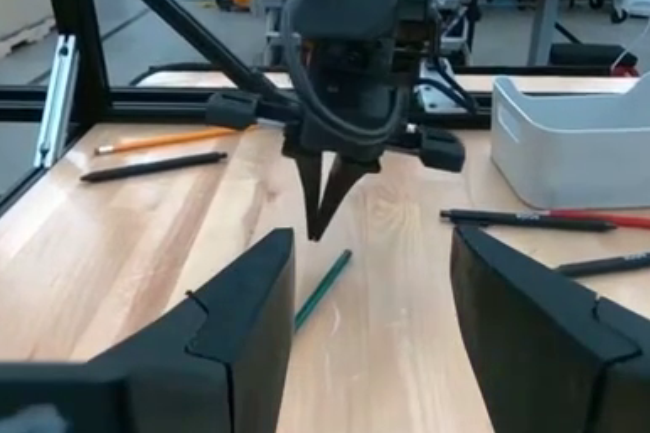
Suppose the green pencil @ [329, 278] and the red pencil @ [628, 221] swapped spots. In the image, which side of the green pencil @ [329, 278] would the red pencil @ [628, 221] then be on: left or right? Format: JSON

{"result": "left"}

Which way would a fan aimed from the green pencil @ [329, 278] at the red pencil @ [628, 221] push the air, left or right as seen by the camera? Format: JSON

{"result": "right"}

